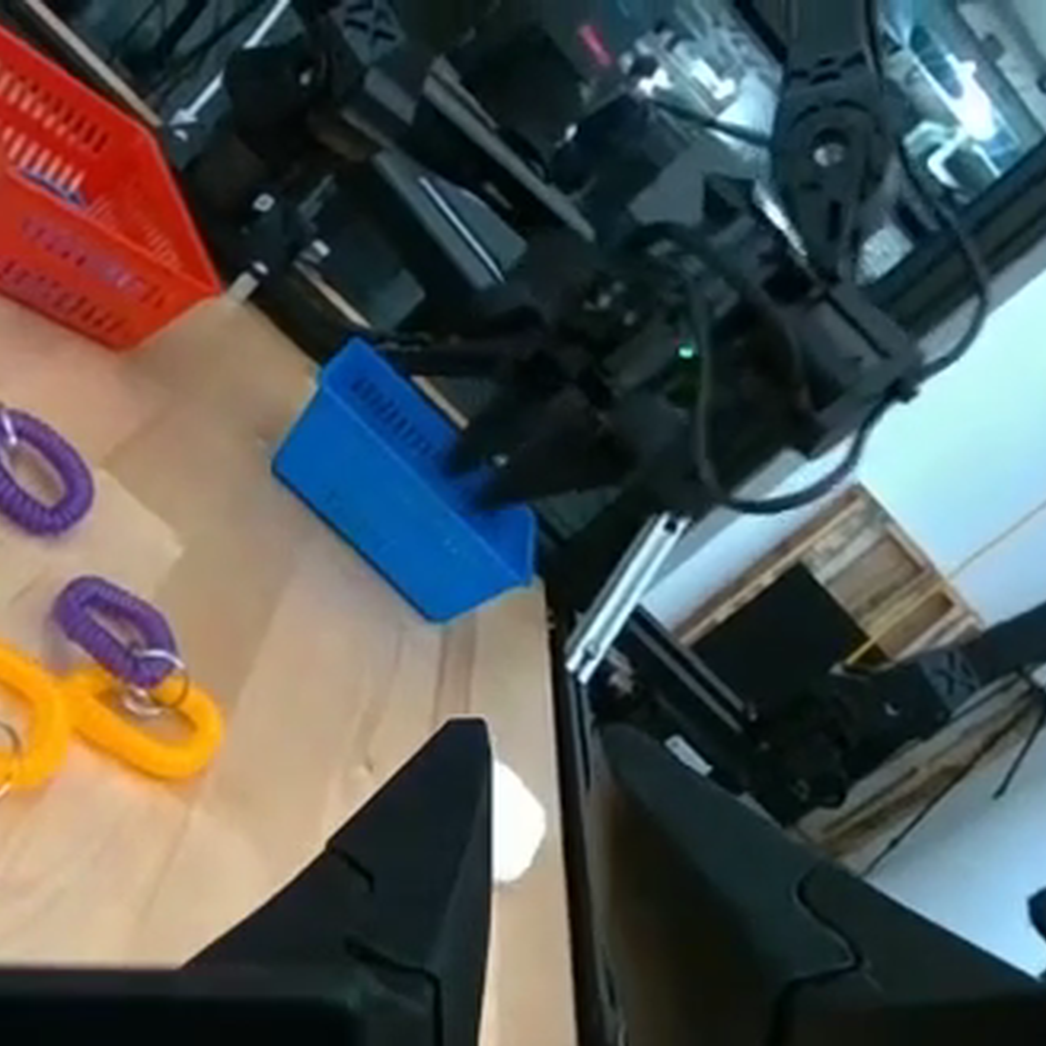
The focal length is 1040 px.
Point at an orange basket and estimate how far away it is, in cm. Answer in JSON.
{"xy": [94, 250], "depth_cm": 49.1}
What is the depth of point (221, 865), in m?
0.354
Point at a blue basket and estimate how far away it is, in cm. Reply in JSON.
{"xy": [365, 451], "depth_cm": 59.8}
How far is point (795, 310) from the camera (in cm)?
55.2
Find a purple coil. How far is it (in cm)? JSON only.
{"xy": [1, 428], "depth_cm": 40.0}
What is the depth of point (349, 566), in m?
0.615
